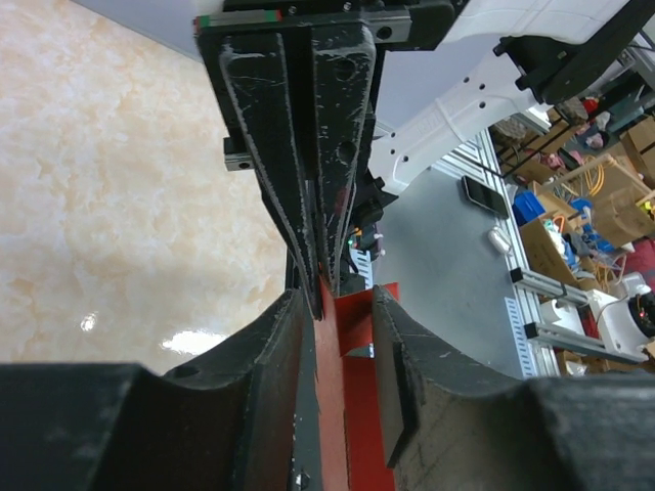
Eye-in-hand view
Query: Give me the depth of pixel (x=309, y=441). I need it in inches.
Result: 18.2
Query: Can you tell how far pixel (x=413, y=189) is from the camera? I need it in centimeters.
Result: 80.5
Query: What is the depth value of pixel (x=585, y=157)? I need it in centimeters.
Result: 398.8
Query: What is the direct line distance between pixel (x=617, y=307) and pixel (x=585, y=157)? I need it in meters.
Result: 3.773
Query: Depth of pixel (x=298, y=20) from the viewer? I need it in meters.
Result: 0.135
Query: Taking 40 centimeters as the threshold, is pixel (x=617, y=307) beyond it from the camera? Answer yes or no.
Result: Yes
